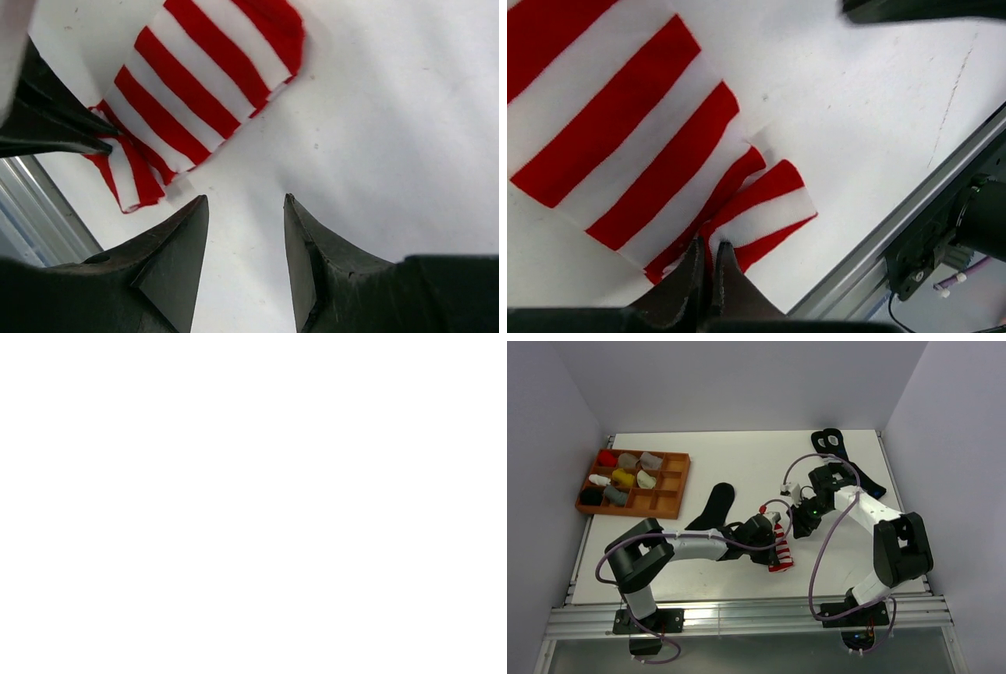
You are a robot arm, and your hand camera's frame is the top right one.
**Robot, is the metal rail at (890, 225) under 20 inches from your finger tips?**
yes

